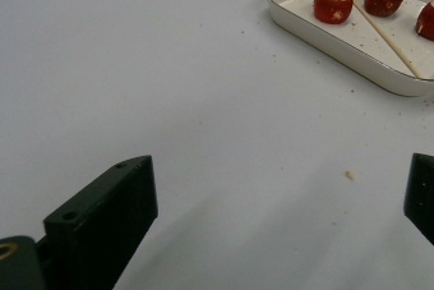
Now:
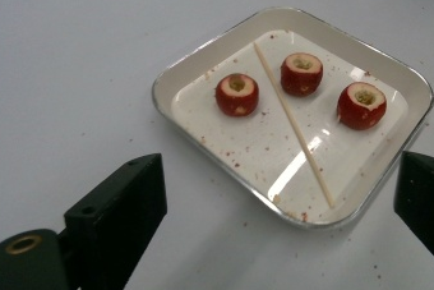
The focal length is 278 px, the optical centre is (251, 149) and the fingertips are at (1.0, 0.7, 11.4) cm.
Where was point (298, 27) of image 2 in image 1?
out of view
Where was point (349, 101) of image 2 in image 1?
[432, 10]
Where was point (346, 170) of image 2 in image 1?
[431, 64]
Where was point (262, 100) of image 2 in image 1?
[352, 13]
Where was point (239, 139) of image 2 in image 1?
[337, 36]
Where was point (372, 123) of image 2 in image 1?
out of view
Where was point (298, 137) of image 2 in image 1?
[386, 41]
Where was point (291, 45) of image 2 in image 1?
out of view
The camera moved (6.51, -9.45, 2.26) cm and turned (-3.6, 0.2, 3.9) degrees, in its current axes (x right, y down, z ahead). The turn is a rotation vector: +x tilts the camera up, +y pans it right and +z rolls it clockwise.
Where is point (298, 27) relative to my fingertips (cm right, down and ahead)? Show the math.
Same point in image 1: out of view, so can't triangulate
Depth ≈ 23.8 cm
Right of the camera = (x − centre x) × depth ÷ focal length = (298 − 251) × 23.8 ÷ 278 = 4.0 cm
Down from the camera = (y − centre y) × depth ÷ focal length = (27 − 149) × 23.8 ÷ 278 = -10.4 cm
From the fingertips = (right, down, depth) − fingertips = (4.0, -10.4, 23.8) − (1.0, 0.7, 11.4) = (3.0, -11.1, 12.4) cm
Between the fingers? no
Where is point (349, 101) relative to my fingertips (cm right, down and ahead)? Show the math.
Same point in image 1: (432, 10)
Lens distortion: small
Without the rotation = (432, 10) rotated by (3.6, -0.2, -3.9) degrees = (426, -25)
Shift in y = -25 − 101 = -126 px
Pixels from centre = -25 − 149 = -174 px
Depth = (focal length × move down − pixels from centre × move ahead) ÷ shift = (278 × (-9.45) − (-174) × 2.26) ÷ (-126) = (-2627.1 − (-393.24)) ÷ (-126) = -2233.86 ÷ (-126) = 17.7 cm
Right of the camera = (x − centre x) × depth ÷ focal length = (349 − 251) × 17.7 ÷ 278 = 6.2 cm
Down from the camera = (y − centre y) × depth ÷ focal length = (101 − 149) × 17.7 ÷ 278 = -3.1 cm
From the fingertips = (right, down, depth) − fingertips = (6.2, -3.1, 17.7) − (1.0, 0.7, 11.4) = (5.2, -3.8, 6.3) cm
Between the fingers? no
